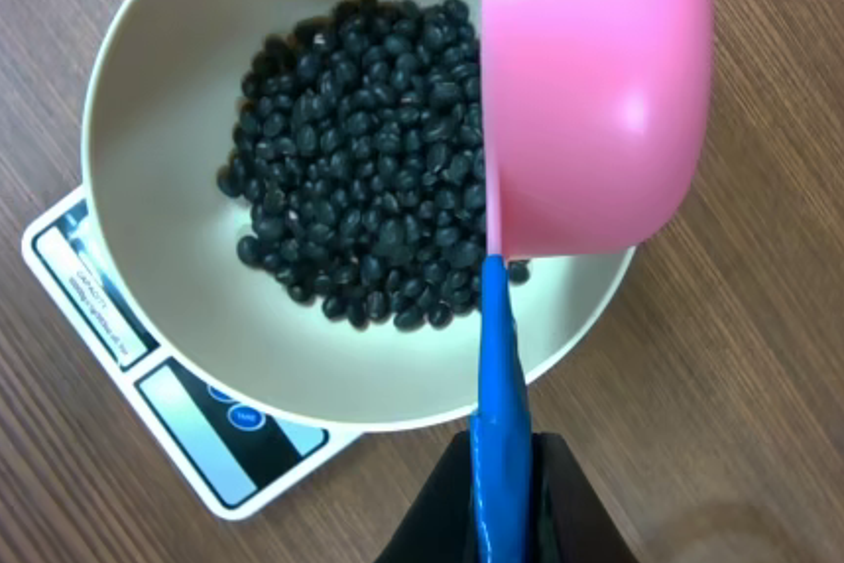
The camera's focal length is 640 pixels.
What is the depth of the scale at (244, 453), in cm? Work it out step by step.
True size ≈ 15.3 cm
Edge pixels: (21, 240), (296, 482)
Apparent size = √((296 − 21)² + (482 − 240)²) = 366 px
Distance from the camera = focal length × true size / apparent size = 640 × 15.3 / 366 = 26.8 cm
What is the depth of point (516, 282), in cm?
24.7
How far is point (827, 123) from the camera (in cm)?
30.8
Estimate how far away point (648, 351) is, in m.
0.297
